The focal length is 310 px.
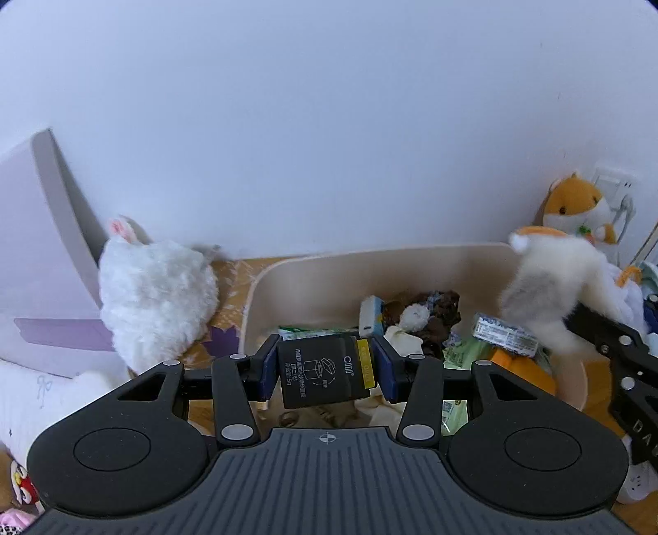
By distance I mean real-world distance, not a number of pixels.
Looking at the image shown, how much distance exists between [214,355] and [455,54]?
1.398 ft

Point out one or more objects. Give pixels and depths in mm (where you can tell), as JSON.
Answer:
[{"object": "beige bin", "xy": [329, 271], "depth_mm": 302}, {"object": "white fluffy rabbit toy", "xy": [156, 296], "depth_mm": 270}, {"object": "lilac box", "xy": [45, 246]}, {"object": "small black box", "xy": [321, 370], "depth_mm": 116}]

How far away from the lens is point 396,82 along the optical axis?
0.825 ft

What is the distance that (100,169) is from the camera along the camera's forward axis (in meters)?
0.28

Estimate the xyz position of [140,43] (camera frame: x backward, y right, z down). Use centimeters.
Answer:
(-19.0, -17.9, -20.9)

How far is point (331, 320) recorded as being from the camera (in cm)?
33.5

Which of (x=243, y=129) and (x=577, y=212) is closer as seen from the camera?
(x=243, y=129)

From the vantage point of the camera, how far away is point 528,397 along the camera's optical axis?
0.217ft

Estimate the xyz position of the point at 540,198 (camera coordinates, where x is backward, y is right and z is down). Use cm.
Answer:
(-35.5, 29.5, -9.4)

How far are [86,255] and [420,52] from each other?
1.527 ft

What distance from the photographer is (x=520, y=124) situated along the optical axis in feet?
0.91

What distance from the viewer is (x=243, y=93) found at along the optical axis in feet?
0.82

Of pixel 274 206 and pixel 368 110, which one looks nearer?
pixel 368 110

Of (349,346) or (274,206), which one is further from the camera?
(274,206)

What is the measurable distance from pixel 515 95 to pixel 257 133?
11.04 inches

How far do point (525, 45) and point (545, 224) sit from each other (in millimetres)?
277

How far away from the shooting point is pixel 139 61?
20.3cm

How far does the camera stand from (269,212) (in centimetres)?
35.8
